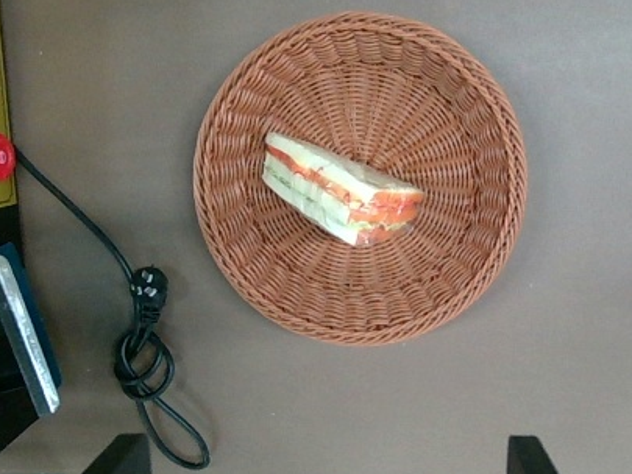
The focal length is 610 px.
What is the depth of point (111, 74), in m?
0.566
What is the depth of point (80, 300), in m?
0.616
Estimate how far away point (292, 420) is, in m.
0.644
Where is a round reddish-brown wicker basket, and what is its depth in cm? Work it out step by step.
Location: (468, 103)
Edge pixels: (194, 178), (526, 178)
Size in the image = 526 - 194 = 332 px
Physical size: about 29.1 cm
Distance = focal length * physical size / size in the image = 610 * 29.1 / 332 = 53.5 cm
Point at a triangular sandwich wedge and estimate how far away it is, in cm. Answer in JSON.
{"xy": [339, 189], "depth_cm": 47.2}
